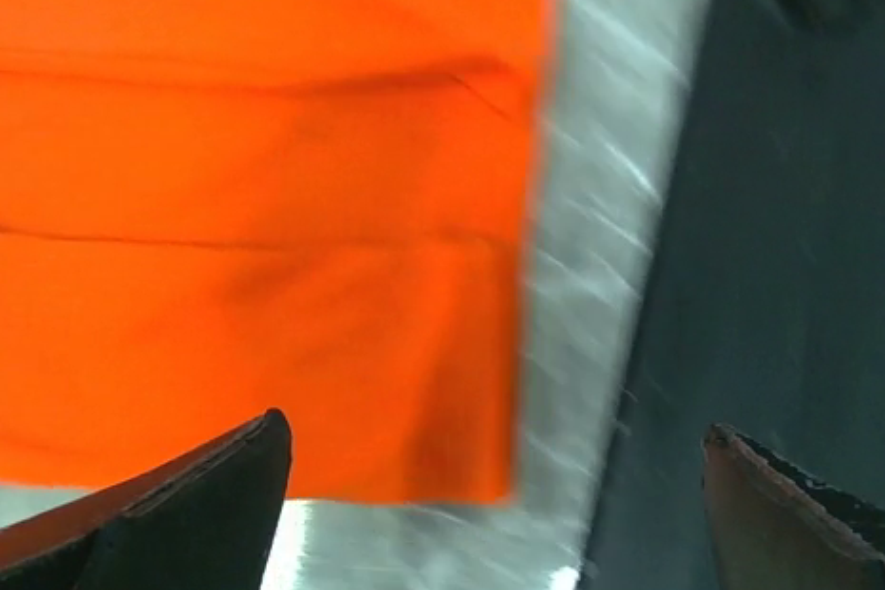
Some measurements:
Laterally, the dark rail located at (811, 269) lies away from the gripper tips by twelve centimetres to the right.
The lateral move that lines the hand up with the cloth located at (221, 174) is eleven centimetres to the left.
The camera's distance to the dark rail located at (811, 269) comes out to twenty-nine centimetres.
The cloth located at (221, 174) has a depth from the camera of twenty-eight centimetres.
